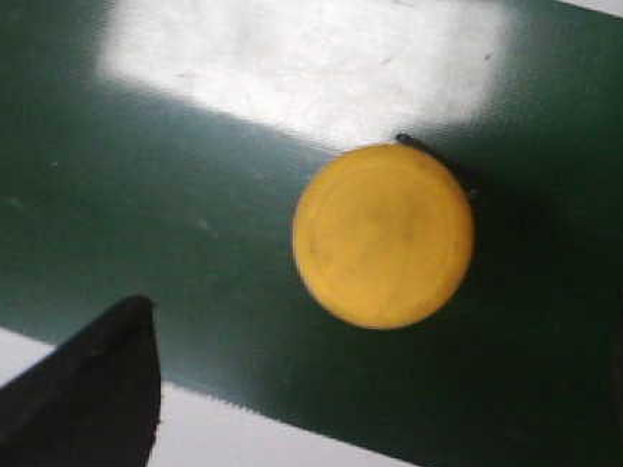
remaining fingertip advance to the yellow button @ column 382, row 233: 3 cm
